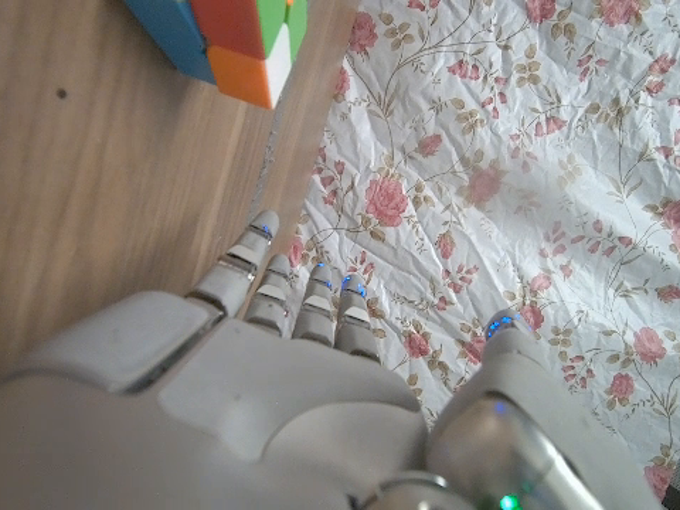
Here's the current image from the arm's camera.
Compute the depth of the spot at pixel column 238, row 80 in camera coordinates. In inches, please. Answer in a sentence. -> The spot at pixel column 238, row 80 has a depth from the camera of 5.2 inches.
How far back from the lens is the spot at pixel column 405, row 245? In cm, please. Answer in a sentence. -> Measured from the camera, the spot at pixel column 405, row 245 is 56.6 centimeters away.
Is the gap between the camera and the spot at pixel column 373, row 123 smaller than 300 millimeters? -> No
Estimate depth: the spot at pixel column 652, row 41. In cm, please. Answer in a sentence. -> The camera is separated from the spot at pixel column 652, row 41 by 50.6 centimeters.
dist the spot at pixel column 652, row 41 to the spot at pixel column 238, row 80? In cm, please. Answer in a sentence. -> The vector from the spot at pixel column 652, row 41 to the spot at pixel column 238, row 80 has a length of 71.1 centimeters.
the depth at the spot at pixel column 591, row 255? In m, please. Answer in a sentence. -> The depth of the spot at pixel column 591, row 255 is 0.557 meters.
